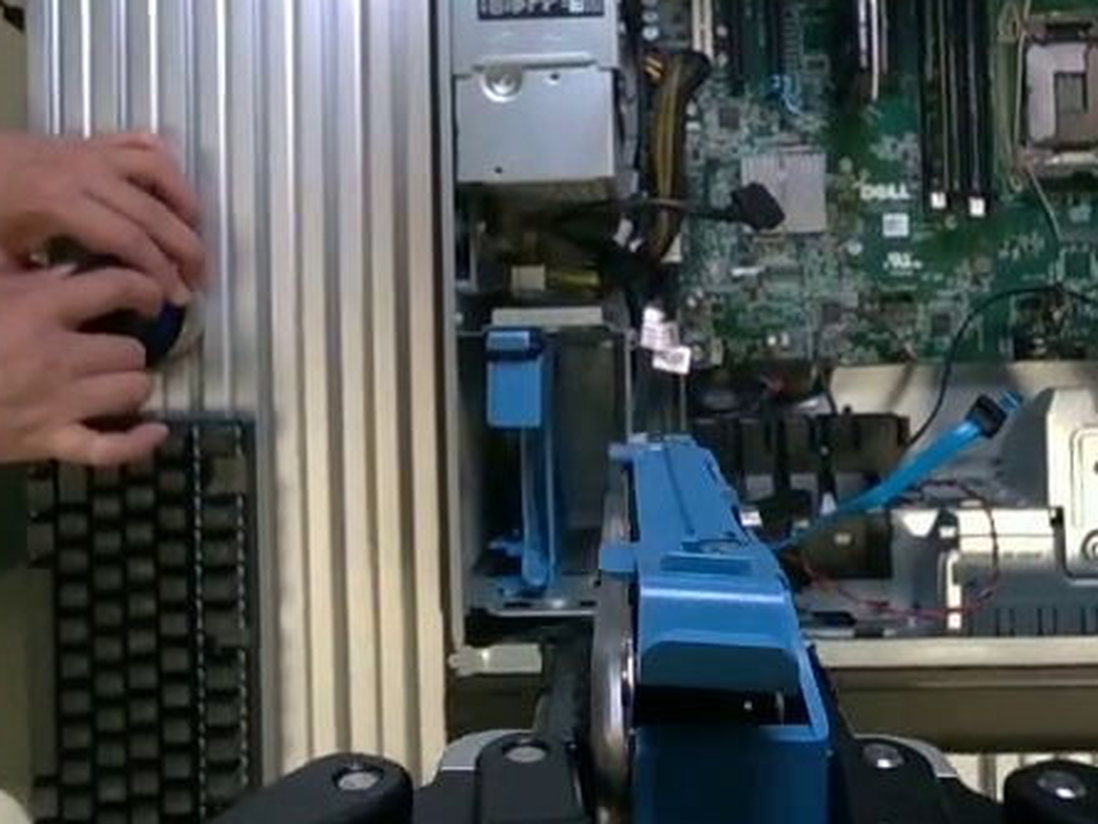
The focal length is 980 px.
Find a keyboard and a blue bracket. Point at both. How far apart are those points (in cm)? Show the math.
Keyboard: at (147, 614), depth ≈ 52.9 cm
Blue bracket: at (535, 486), depth ≈ 42.4 cm
Gap in the image plane ≈ 23.8 cm
Depth gap = 52.9 - 42.4 = 10.5 cm
Total distance = √(gap in the image plane² + depth gap²) = √(23.8² + 10.5²) = 26.0 cm
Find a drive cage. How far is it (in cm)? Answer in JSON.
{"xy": [1096, 538], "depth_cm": 44.2}
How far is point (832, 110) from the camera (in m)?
0.531
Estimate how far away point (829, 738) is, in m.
0.101
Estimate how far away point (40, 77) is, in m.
0.573
